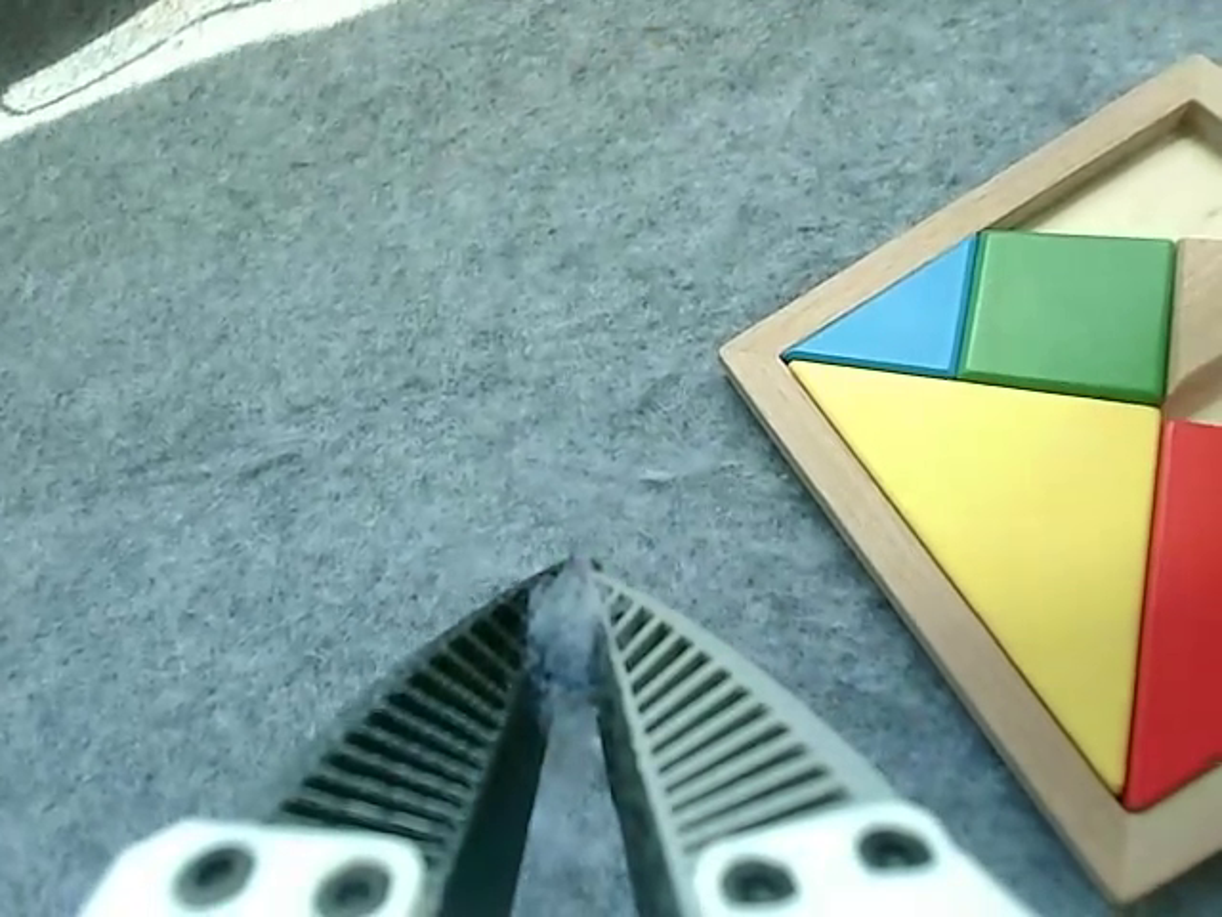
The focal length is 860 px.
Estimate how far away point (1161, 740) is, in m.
0.138
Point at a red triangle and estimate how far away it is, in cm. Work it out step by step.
Location: (1177, 705)
Edges: (1170, 792), (1210, 427)
Size in pixels = √((1210 − 1170)² + (792 − 427)²) = 367 px
True size ≈ 6.4 cm
Depth = focal length × true size ÷ size in pixels = 860 × 6.4 ÷ 367 = 15.0 cm
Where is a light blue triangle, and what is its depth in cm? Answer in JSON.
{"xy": [905, 329], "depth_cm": 17.8}
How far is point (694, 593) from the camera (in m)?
0.176
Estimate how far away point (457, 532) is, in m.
0.196
